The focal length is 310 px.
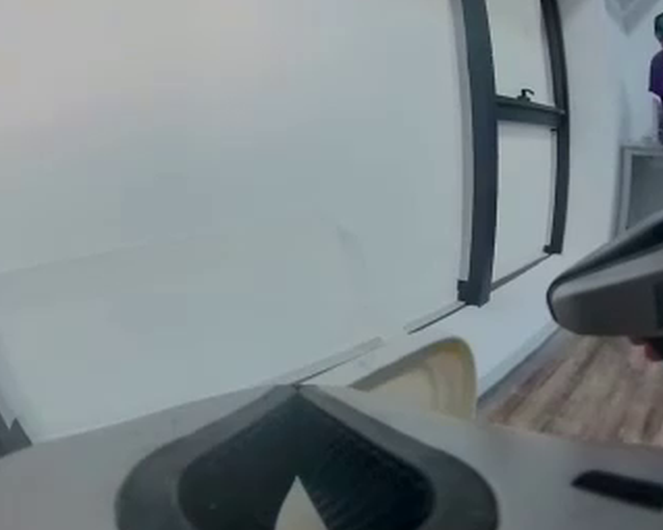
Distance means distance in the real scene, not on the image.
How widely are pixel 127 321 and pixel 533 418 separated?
1156 millimetres

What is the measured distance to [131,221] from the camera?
2.004 ft

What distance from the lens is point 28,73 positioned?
0.395m

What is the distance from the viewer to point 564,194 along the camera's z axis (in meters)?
1.721

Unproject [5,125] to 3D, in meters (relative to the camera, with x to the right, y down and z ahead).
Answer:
(-0.670, -0.273, 0.401)

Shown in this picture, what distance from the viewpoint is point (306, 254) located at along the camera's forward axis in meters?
0.884

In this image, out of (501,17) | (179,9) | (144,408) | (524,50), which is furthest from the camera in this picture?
(524,50)

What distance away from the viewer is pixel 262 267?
0.818 m

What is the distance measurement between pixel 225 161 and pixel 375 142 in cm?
47.3

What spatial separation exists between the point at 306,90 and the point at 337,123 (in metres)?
0.132

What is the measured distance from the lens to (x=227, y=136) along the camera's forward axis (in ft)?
2.225

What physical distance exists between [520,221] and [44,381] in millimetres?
2044

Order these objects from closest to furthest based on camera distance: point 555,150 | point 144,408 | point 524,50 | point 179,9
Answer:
point 179,9 < point 144,408 < point 524,50 < point 555,150

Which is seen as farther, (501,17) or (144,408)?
(501,17)

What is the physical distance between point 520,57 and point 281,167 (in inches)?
57.08

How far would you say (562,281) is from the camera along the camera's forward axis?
144mm

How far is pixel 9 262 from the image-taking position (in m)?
0.477

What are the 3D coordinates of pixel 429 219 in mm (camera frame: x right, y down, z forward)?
(365, -165, 1143)

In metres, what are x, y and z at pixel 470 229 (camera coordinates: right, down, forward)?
(0.587, -0.139, 1.275)

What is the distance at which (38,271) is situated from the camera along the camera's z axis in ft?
1.704

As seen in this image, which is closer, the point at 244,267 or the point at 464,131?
the point at 244,267

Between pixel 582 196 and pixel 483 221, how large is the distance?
1028 millimetres

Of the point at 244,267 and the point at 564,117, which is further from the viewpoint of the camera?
the point at 564,117
